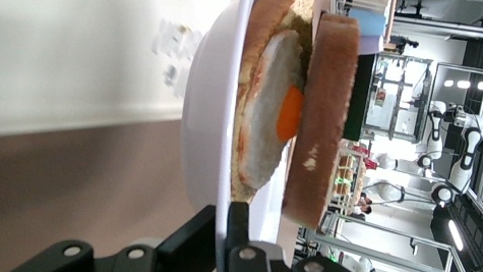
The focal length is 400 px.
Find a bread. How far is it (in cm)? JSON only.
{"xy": [335, 59], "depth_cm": 15.7}
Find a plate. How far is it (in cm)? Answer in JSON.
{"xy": [209, 100], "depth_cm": 15.8}
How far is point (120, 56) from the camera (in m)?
0.284
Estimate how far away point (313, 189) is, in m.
0.156
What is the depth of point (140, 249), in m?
0.119
